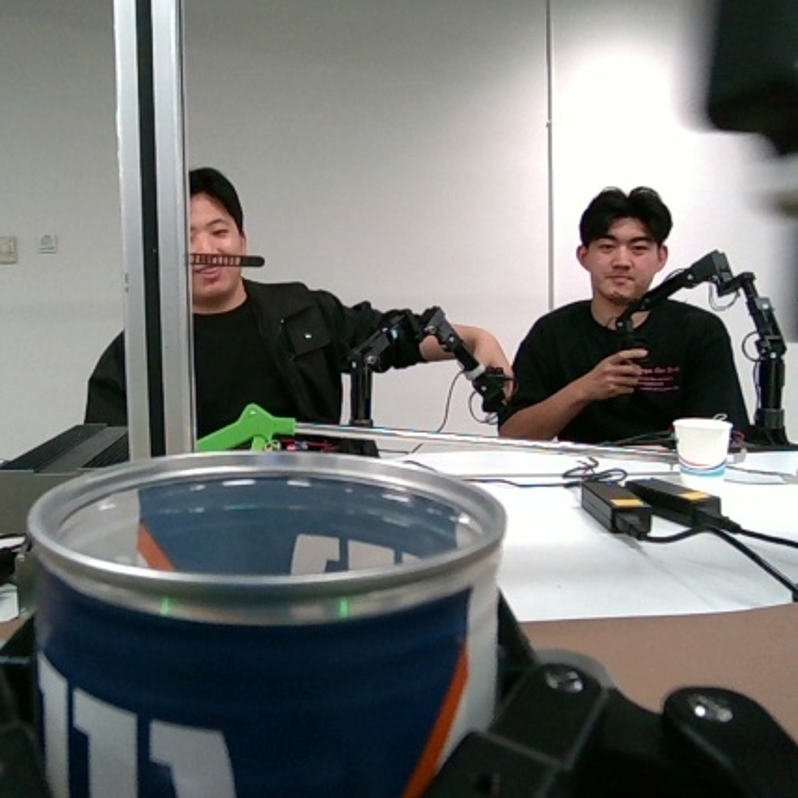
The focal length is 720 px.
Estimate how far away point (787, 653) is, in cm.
48.5
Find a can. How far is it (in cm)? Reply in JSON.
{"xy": [263, 625], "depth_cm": 8.8}
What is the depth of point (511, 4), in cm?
331.8
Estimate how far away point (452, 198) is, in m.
3.38
